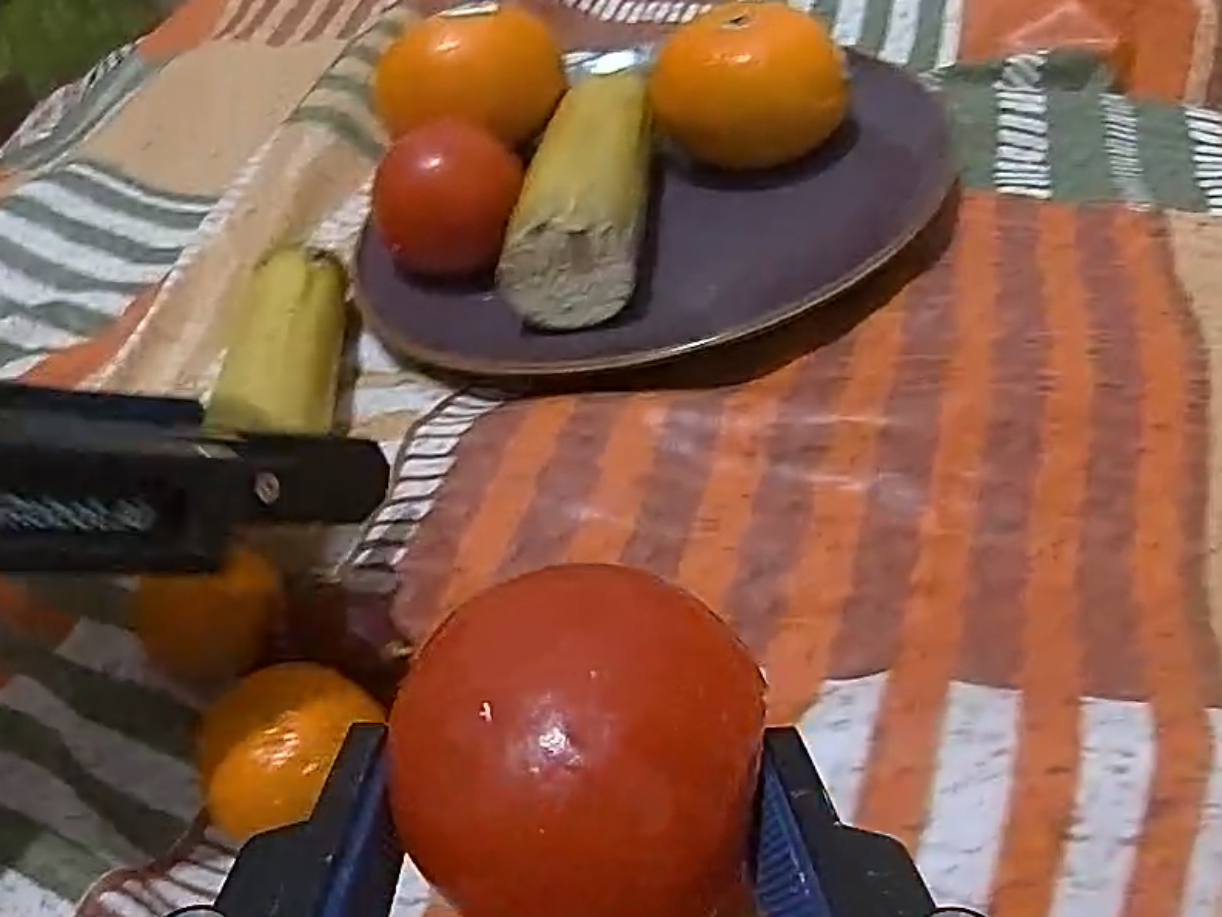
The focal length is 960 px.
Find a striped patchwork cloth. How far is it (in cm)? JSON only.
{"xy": [1057, 504], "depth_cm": 18.4}
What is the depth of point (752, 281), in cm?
24.9
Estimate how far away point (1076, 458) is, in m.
0.185
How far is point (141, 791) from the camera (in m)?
0.183
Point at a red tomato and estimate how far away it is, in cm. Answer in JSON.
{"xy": [578, 720], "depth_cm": 9.4}
